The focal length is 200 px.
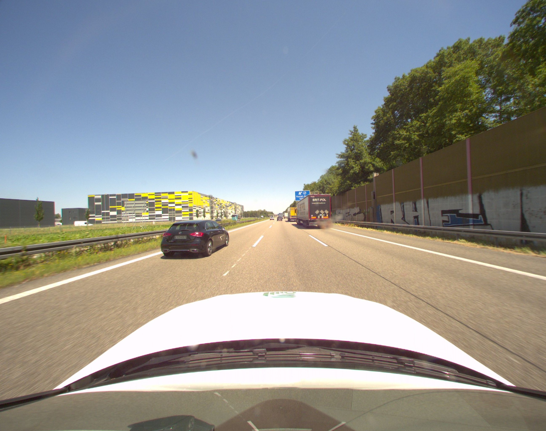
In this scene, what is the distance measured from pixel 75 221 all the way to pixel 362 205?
326 ft

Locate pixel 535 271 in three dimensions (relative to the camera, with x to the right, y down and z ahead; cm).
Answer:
(672, 146, 530)

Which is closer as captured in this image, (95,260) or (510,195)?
(95,260)

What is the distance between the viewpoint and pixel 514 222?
9.99m

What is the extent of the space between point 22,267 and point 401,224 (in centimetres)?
2362

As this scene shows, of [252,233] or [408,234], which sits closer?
[408,234]

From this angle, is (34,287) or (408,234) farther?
(408,234)

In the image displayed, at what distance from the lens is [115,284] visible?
475cm

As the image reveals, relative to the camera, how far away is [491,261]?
6.40m

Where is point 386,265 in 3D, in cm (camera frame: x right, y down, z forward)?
(323, 150, 604)

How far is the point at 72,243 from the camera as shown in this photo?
7.65 m

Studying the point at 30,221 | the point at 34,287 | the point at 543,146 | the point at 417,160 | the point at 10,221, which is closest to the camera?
the point at 34,287

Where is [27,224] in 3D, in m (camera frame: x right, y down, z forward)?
(-79.59, 3.19, 65.18)

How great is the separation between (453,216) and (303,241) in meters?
10.2

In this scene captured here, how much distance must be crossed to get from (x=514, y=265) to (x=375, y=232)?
12895 millimetres

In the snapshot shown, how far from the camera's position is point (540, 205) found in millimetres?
8970

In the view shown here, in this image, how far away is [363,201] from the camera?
31304mm

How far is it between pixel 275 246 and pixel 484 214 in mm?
11903

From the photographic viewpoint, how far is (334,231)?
759 inches

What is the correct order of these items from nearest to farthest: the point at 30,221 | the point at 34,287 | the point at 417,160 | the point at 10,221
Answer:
the point at 34,287 < the point at 417,160 < the point at 10,221 < the point at 30,221

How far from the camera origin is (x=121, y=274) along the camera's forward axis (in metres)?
5.59

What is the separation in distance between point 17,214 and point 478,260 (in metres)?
103

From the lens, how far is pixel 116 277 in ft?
17.6
